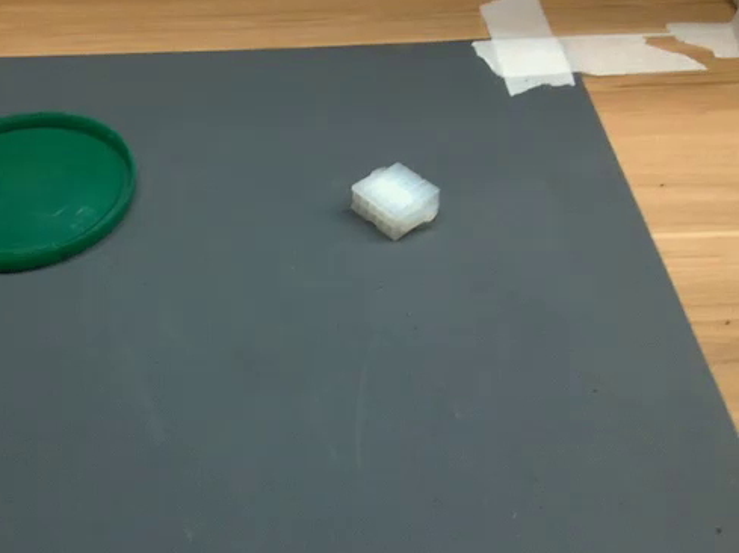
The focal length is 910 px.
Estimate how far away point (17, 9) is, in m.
0.477
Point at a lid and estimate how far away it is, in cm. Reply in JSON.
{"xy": [24, 189], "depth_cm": 37.0}
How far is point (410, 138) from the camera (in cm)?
39.0
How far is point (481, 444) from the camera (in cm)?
28.5
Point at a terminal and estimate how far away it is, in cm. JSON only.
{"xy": [396, 200], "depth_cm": 34.6}
